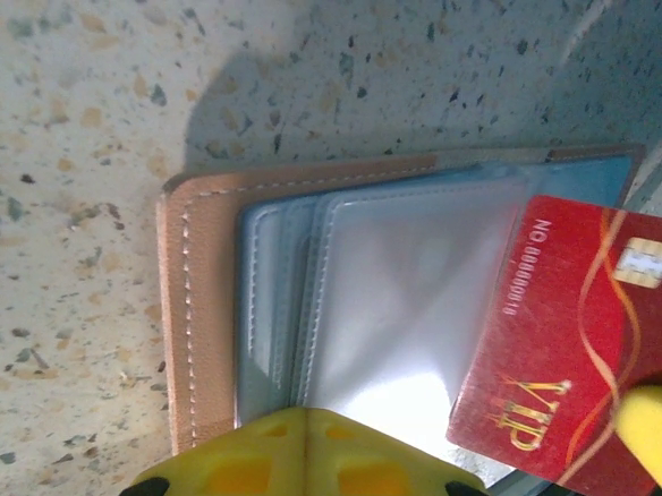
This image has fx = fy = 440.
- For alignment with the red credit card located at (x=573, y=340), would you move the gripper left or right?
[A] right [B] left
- A
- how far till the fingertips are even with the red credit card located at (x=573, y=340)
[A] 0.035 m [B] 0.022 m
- B
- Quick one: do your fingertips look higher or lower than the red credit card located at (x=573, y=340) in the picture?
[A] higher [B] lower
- B
